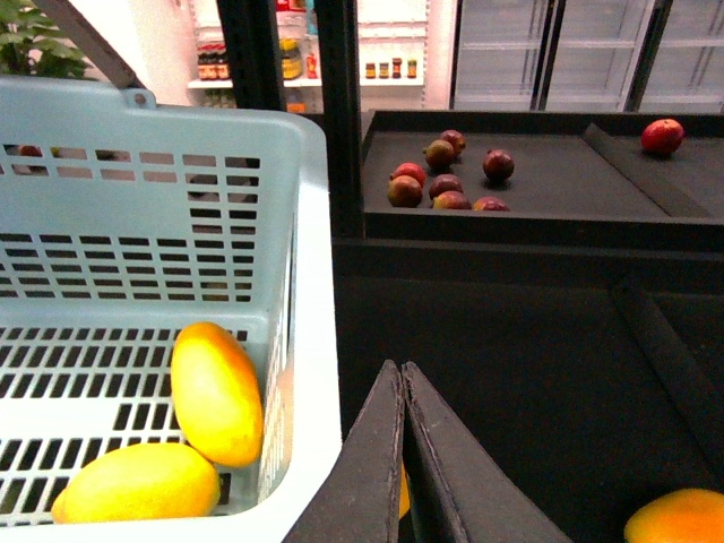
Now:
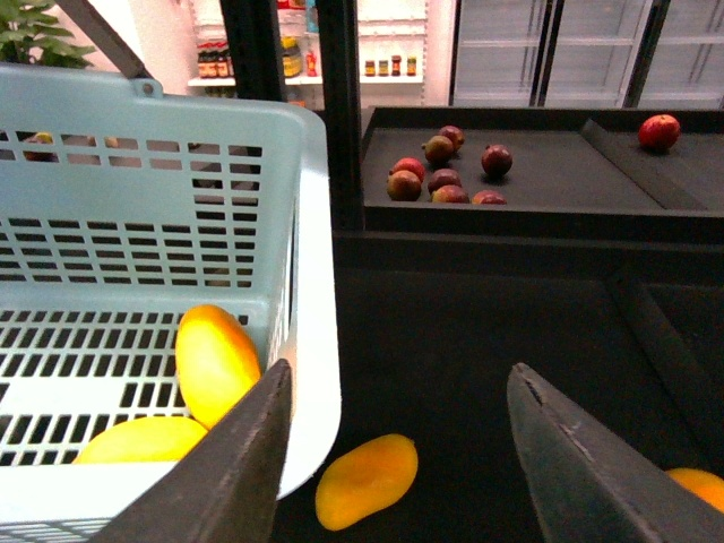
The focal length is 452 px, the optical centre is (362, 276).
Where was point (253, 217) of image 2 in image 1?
[252, 231]
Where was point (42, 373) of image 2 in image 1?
[33, 394]
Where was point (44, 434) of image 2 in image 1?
[34, 460]
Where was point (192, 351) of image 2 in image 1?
[188, 372]
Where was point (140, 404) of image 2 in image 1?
[135, 427]
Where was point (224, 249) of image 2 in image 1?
[222, 263]
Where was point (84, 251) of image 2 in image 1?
[77, 266]
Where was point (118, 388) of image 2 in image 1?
[111, 410]
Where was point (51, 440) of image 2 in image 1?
[41, 466]
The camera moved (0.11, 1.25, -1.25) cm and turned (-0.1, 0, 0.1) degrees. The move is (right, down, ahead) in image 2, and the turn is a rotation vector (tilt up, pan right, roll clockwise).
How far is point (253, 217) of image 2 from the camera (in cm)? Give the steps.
In image 1: (252, 231)
Lens distortion: small
Corrected for the turn = (252, 231) rotated by (0.1, 0, -0.1) degrees = (252, 230)
Disparity in y = 230 − 217 = 13 px
Pixels from centre = 230 − 276 = -46 px
Depth = (focal length × move down − pixels from centre × move ahead) ÷ disparity = (452 × 1.25 − (-46) × (-1.25)) ÷ 13 = (565 − 57.5) ÷ 13 = 507.5 ÷ 13 = 39.0 cm
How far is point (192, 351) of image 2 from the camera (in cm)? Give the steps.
In image 1: (188, 372)
Lens distortion: small
Corrected for the turn = (188, 372) rotated by (0.1, 0, -0.1) degrees = (188, 371)
Disparity in y = 371 − 351 = 20 px
Pixels from centre = 371 − 276 = 95 px
Depth = (focal length × move down − pixels from centre × move ahead) ÷ disparity = (452 × 1.25 − 95 × (-1.25)) ÷ 20 = (565 − (-118.75)) ÷ 20 = 683.75 ÷ 20 = 34.2 cm
